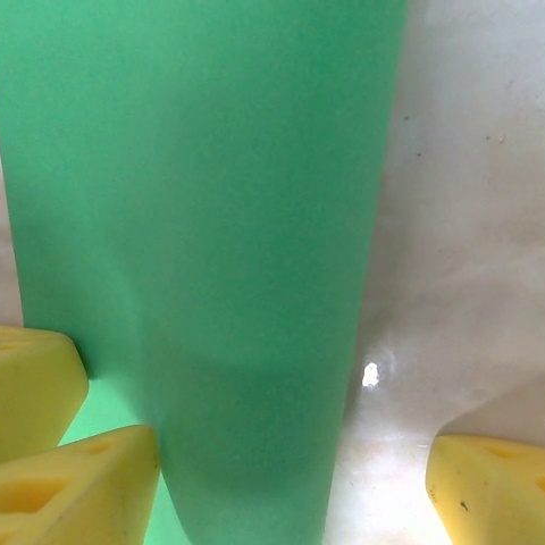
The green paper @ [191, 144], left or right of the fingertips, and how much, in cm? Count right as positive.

-1.9

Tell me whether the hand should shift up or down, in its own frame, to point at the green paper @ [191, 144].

up

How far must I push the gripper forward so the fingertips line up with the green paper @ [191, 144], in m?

0.008

